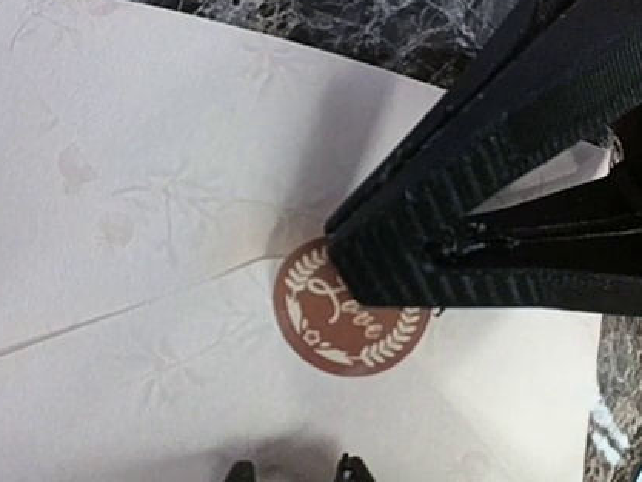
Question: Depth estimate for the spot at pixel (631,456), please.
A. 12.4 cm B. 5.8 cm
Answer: A.

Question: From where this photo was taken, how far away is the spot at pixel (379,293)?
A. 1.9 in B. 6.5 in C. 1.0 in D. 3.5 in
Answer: D.

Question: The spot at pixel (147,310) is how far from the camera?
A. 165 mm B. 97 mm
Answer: B.

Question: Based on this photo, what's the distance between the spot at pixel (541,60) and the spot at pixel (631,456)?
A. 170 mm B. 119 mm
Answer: B.

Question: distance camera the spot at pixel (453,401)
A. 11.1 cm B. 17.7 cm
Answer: A.

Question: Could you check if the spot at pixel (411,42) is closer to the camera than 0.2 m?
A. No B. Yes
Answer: B.

